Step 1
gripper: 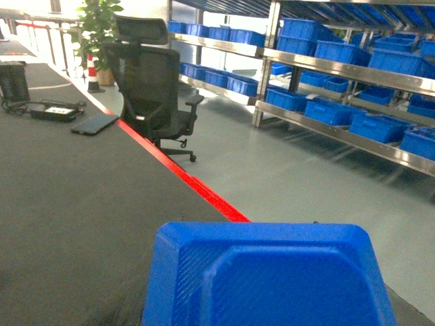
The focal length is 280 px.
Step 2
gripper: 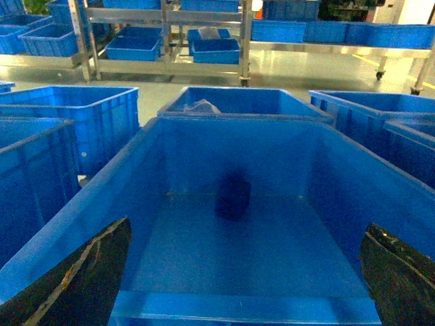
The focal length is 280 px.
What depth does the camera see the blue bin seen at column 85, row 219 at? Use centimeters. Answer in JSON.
{"value_cm": 21.8}

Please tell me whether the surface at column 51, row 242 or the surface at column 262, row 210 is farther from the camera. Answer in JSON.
{"value": "surface at column 262, row 210"}

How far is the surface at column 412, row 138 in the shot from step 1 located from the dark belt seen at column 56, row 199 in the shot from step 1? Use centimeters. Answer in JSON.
{"value_cm": 248.6}

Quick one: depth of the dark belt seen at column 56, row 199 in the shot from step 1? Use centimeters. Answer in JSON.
{"value_cm": 57.8}

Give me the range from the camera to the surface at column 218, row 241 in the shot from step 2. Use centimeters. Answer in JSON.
{"value_cm": 43.7}

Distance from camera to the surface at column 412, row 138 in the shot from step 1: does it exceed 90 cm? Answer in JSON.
{"value": true}

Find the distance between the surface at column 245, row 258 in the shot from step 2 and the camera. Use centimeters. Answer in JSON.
{"value_cm": 40.6}

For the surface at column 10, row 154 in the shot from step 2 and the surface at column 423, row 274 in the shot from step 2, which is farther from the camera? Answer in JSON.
{"value": "surface at column 10, row 154 in the shot from step 2"}

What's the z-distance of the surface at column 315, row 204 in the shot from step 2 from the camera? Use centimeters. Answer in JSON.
{"value_cm": 50.6}

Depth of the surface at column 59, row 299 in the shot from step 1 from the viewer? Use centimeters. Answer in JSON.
{"value_cm": 37.8}

